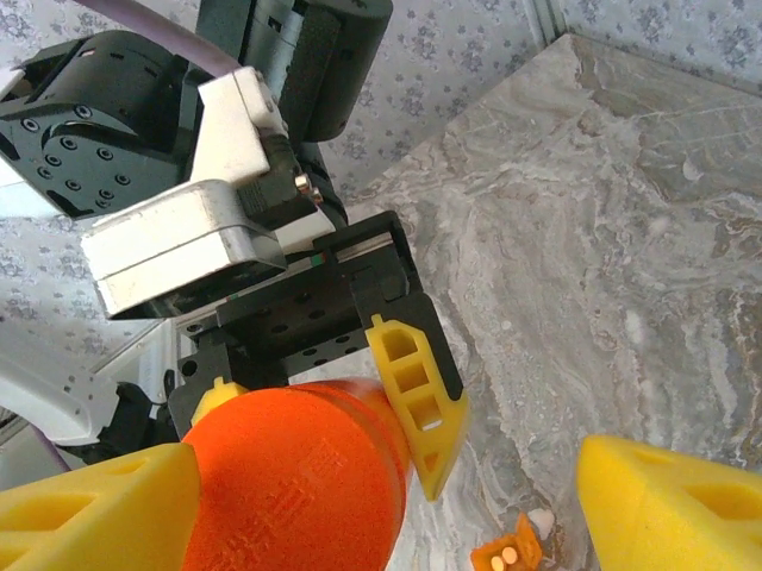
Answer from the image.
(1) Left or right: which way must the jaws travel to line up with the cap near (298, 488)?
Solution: left
